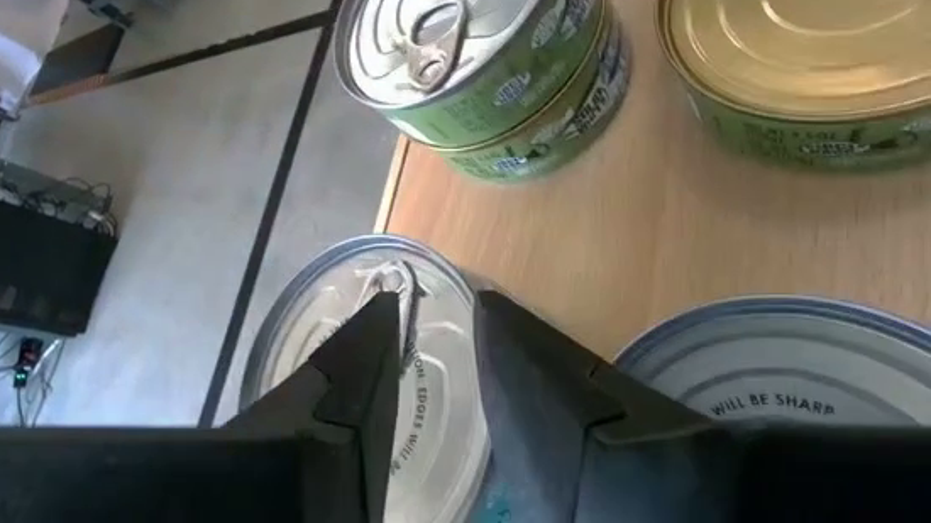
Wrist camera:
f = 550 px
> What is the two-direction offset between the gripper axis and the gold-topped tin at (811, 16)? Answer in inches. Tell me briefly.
The gripper should go 3.6 in right and 2.3 in up.
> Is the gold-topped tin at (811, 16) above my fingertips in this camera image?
Yes.
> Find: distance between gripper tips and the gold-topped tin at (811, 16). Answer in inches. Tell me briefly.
That's about 4.6 in.
